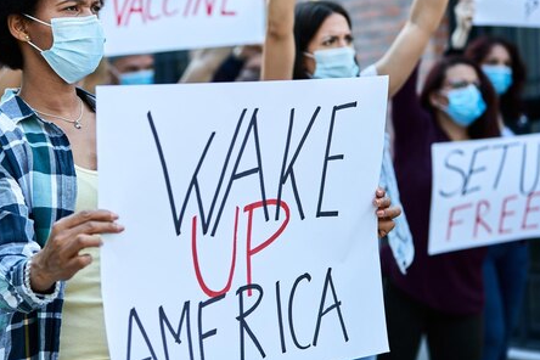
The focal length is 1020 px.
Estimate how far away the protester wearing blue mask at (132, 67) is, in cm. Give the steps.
Edge pixels: (110, 69), (154, 69)
Actual size ≈ 20.8 cm
Apparent size = 154 - 110 = 44 px
Distance from the camera = focal length · actual size / apparent size = 1020 · 20.8 / 44 = 482.2 cm
